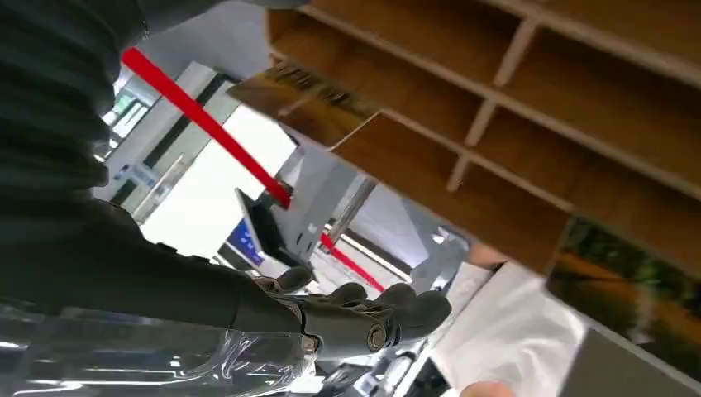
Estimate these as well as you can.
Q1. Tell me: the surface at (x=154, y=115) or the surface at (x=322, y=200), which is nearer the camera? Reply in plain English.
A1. The surface at (x=322, y=200) sits closer.

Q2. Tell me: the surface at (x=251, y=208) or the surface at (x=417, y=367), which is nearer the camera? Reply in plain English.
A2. The surface at (x=251, y=208) sits closer.

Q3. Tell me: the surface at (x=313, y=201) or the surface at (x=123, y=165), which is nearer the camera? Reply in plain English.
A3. The surface at (x=313, y=201) sits closer.

